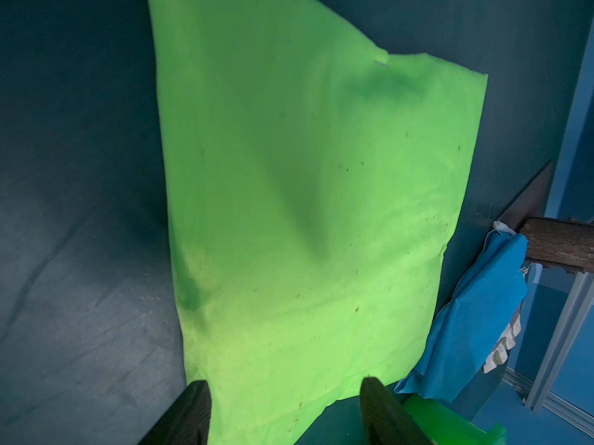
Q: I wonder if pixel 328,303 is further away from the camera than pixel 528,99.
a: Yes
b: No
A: b
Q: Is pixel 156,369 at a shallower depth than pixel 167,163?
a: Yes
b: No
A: b
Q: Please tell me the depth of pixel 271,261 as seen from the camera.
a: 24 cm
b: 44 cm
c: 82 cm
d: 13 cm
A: d
